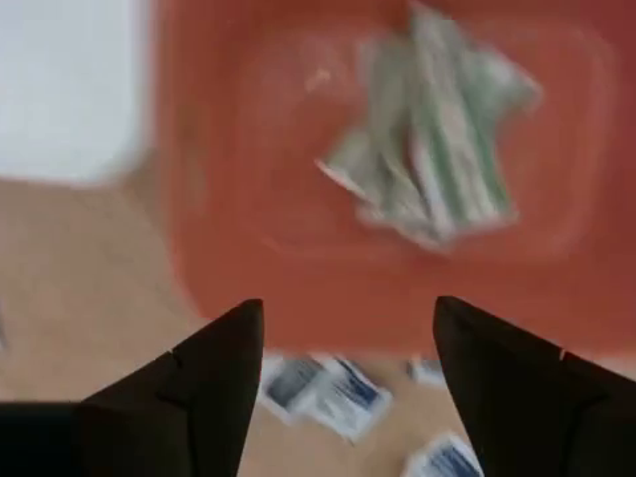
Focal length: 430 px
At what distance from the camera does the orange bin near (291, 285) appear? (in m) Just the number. 0.210
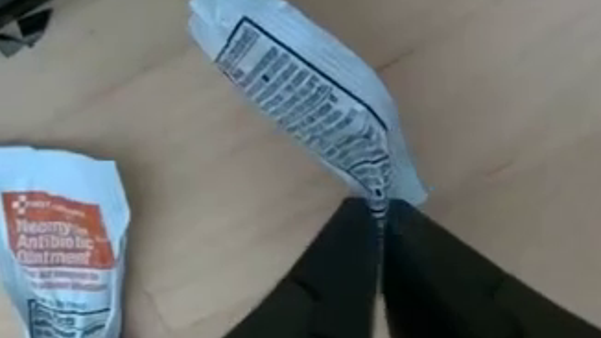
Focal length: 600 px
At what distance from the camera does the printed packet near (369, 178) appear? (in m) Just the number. 0.104
